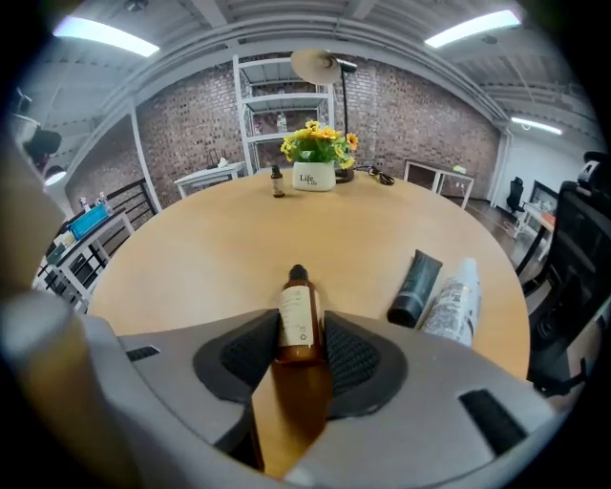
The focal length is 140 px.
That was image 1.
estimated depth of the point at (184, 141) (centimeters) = 167
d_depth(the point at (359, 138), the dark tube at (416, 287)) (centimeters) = 181
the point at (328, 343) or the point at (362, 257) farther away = point at (362, 257)
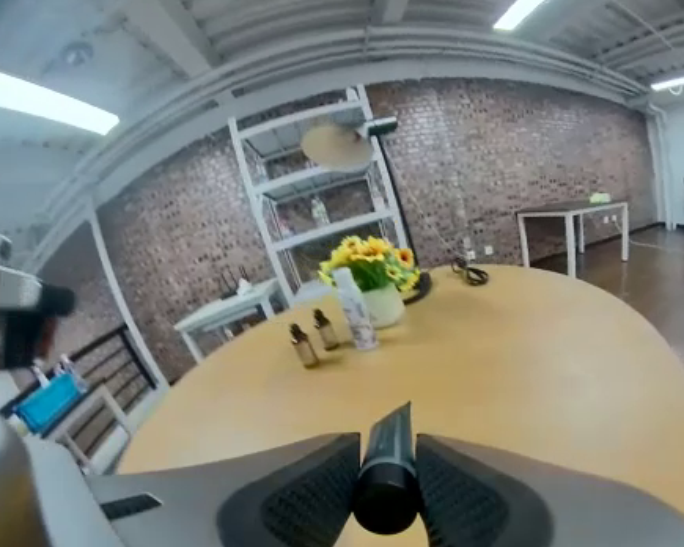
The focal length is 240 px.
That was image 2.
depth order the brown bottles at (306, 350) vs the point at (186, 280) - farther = point at (186, 280)
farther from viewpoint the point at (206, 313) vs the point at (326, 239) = point at (326, 239)
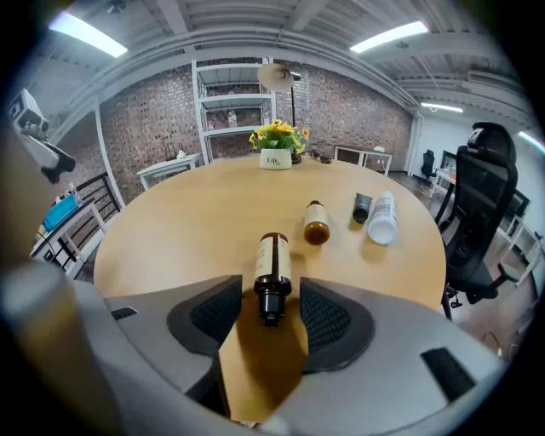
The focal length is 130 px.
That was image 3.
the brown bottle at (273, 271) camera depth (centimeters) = 9
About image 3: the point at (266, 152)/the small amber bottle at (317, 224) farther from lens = point at (266, 152)
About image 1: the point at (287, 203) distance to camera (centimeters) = 33
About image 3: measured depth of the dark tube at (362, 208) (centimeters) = 17
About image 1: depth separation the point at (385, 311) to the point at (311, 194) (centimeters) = 26
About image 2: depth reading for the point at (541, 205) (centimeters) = 231
